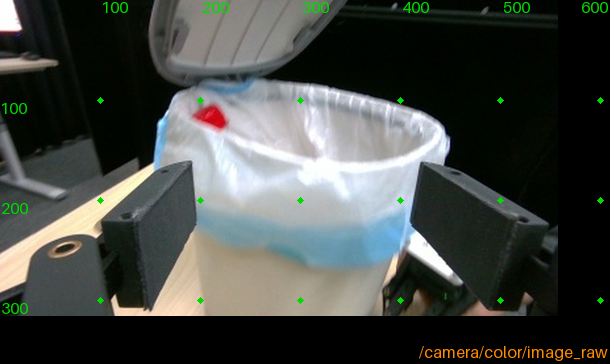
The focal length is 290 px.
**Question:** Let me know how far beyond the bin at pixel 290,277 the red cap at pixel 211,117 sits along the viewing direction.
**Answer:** 76 millimeters

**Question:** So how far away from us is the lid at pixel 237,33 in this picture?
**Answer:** 259 millimeters

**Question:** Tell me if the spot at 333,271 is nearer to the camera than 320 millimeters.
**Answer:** yes

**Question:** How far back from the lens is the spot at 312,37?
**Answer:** 303 millimeters

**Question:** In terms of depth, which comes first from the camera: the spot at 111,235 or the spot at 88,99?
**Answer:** the spot at 111,235

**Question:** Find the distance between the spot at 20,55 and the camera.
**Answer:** 1406 millimeters

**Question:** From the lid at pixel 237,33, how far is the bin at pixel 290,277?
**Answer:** 210 millimeters

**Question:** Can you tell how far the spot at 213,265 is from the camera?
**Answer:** 235 millimeters

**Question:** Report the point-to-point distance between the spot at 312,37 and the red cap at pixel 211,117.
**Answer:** 138 millimeters

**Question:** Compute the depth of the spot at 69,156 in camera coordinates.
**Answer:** 2074 millimeters

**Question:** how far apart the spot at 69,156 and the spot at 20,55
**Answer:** 867 millimeters

